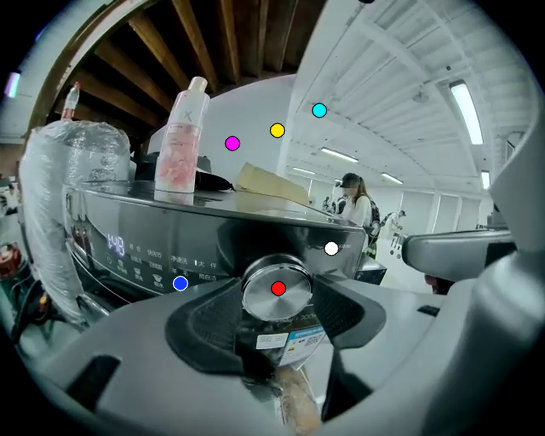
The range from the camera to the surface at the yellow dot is 139cm.
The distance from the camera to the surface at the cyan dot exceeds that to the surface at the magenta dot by 58cm.
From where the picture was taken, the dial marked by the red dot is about 11cm away.
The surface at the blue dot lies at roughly 9cm from the camera.
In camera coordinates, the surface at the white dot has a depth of 12cm.
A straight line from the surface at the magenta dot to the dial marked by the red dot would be 159cm long.
